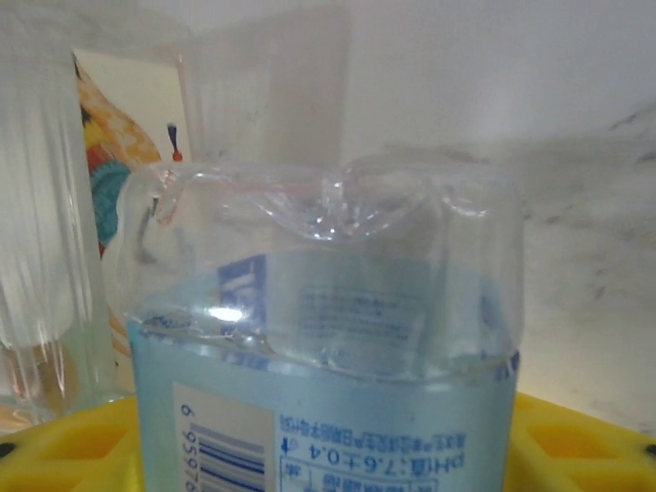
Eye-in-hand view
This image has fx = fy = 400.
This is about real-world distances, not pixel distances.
- direct distance point (588, 186)–point (89, 83): 10.1 centimetres
- point (89, 83) z distance from camera: 7.7 centimetres
- point (103, 54) camera depth: 7.9 centimetres
- point (618, 142) range from camera: 7.8 centimetres
